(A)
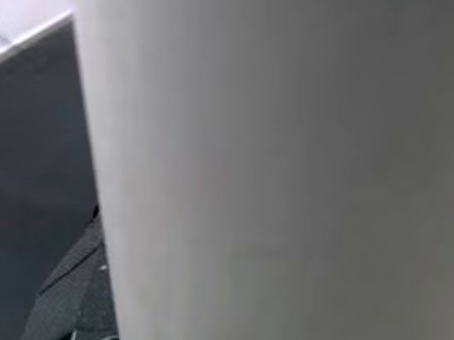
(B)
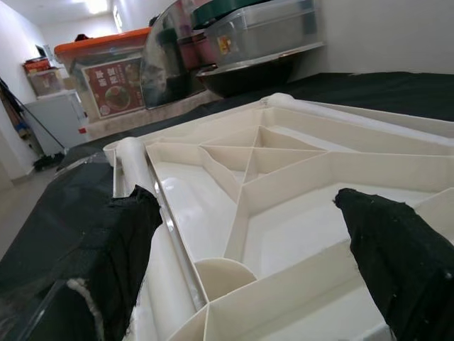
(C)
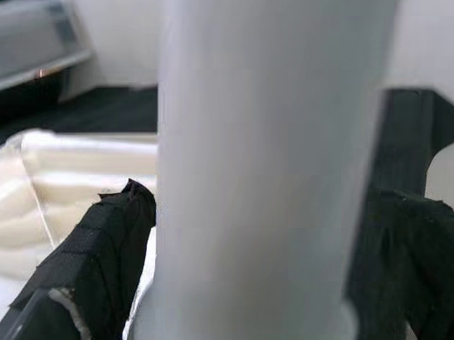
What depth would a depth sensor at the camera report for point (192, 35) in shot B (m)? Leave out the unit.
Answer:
1.058
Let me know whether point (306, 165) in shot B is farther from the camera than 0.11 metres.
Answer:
yes
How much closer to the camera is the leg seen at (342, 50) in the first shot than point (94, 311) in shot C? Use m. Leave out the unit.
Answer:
0.022
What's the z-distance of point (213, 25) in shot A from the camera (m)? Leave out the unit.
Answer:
0.045
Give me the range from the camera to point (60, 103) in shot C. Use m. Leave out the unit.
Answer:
0.818
